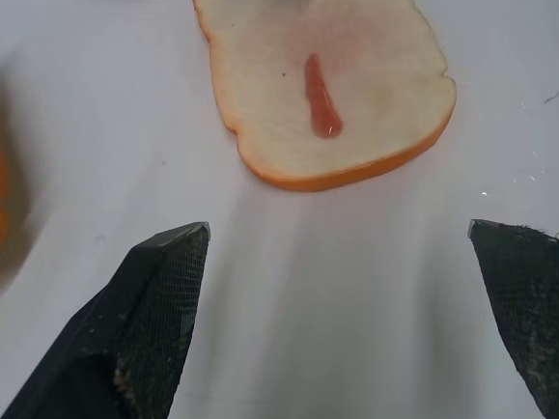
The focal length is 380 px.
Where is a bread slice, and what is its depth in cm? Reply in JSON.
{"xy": [266, 21], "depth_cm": 18.6}
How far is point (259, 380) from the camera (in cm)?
13.1
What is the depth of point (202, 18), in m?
0.194
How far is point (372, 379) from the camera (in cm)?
12.6
